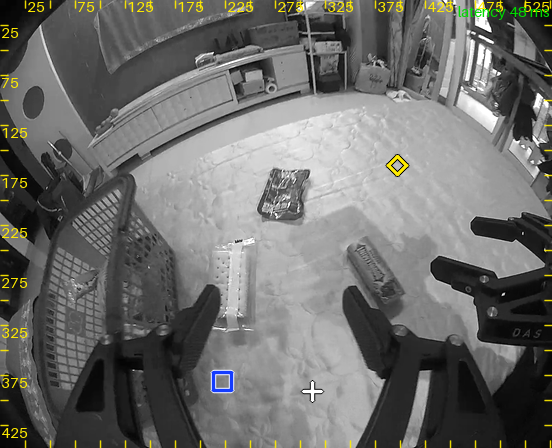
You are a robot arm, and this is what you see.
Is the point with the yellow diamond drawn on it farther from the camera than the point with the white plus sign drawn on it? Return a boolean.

true

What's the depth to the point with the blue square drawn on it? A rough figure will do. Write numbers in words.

one hundred sixty-one millimetres

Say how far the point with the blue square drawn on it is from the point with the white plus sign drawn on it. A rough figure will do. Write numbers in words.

eighty-six millimetres

